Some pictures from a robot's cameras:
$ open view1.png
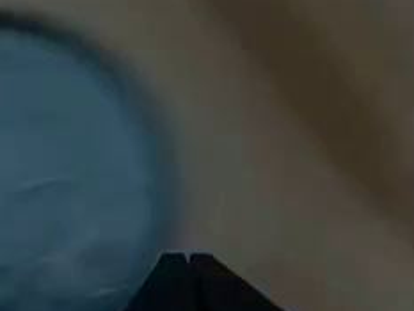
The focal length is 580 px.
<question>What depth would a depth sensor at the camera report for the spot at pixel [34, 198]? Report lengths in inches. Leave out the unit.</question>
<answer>5.4</answer>
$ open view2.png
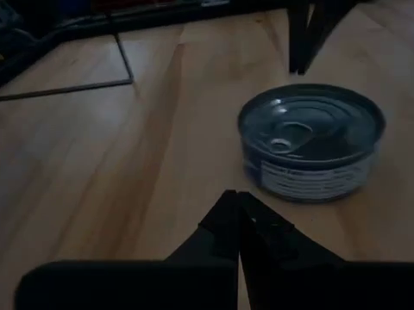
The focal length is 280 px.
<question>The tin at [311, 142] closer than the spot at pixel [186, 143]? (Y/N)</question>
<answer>Y</answer>
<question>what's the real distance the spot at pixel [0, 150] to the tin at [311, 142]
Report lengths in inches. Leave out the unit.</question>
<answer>10.8</answer>
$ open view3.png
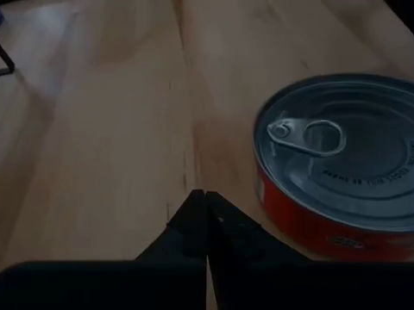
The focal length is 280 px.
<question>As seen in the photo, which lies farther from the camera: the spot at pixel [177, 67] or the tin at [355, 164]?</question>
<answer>spot at pixel [177, 67]</answer>
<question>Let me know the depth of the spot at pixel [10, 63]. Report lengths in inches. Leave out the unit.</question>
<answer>10.5</answer>
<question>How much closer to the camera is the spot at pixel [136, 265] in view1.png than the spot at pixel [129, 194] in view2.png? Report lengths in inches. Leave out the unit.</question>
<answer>1.9</answer>
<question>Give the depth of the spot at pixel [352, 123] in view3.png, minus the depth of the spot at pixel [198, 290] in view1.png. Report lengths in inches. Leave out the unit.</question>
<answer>1.7</answer>
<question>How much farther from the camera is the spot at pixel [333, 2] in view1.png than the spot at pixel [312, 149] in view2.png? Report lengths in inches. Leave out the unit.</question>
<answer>2.4</answer>
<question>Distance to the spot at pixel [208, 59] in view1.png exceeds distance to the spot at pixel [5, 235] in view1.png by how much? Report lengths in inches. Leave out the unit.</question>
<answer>2.1</answer>
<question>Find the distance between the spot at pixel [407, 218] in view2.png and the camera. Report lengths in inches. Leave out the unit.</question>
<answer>5.6</answer>
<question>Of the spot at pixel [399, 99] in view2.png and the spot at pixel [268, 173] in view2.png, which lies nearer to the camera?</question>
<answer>spot at pixel [268, 173] in view2.png</answer>
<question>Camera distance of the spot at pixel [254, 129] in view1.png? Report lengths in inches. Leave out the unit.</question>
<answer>7.3</answer>
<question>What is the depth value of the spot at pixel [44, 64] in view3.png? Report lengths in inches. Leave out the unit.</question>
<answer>10.6</answer>
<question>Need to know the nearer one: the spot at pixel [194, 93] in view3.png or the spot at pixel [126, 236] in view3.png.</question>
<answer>spot at pixel [126, 236] in view3.png</answer>
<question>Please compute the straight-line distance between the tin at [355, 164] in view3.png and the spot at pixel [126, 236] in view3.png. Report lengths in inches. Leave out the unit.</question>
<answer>4.3</answer>
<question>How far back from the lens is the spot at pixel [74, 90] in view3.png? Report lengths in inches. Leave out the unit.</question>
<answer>9.1</answer>
